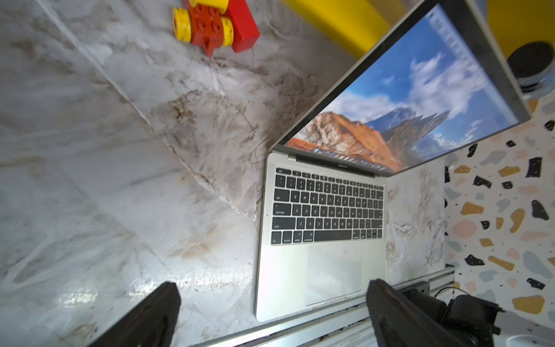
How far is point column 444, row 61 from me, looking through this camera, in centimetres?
16.1 cm
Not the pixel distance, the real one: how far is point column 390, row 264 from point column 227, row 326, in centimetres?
38.3 cm
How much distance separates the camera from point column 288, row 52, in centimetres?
30.3 cm
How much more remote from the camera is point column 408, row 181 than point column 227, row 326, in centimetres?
25.5 cm
